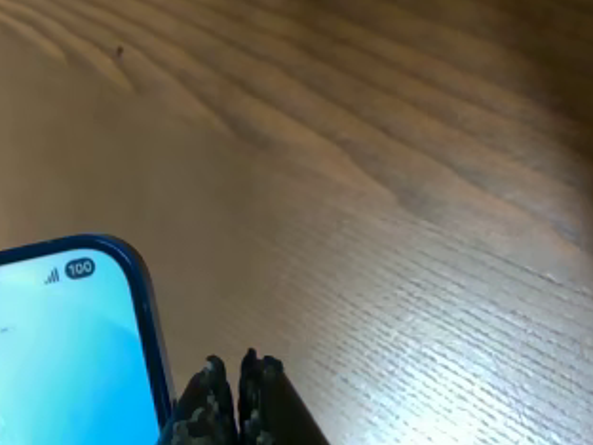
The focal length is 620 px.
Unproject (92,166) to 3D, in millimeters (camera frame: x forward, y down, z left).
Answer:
(351, -33, 121)

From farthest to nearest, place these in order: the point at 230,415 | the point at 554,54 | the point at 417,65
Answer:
the point at 417,65, the point at 554,54, the point at 230,415

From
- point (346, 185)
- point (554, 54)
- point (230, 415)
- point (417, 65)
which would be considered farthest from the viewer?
point (346, 185)

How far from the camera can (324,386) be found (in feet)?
0.925

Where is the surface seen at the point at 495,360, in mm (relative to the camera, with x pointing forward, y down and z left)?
(242, 51, -72)

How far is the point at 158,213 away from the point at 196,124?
5.4cm

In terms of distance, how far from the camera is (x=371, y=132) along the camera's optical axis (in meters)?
0.258

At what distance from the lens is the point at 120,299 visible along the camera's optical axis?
9.7cm

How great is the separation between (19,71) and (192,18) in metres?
0.151

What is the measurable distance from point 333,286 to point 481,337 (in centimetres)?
6.3

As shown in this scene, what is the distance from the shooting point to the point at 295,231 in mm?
282

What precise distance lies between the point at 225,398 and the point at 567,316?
0.176 m

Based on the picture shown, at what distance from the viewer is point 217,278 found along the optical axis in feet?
1.012

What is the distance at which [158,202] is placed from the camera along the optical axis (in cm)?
32.4

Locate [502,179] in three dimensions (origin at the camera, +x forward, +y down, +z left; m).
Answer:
(0.234, -0.016, -0.073)

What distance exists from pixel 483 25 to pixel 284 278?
0.134 meters

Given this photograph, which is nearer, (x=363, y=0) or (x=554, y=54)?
(x=554, y=54)

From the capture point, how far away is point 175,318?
32.7 centimetres

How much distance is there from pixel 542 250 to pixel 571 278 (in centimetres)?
1.3

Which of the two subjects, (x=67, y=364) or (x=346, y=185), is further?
(x=346, y=185)

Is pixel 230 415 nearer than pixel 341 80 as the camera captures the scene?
Yes

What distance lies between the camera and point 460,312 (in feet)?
0.810

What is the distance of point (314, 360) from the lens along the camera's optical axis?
11.16 inches
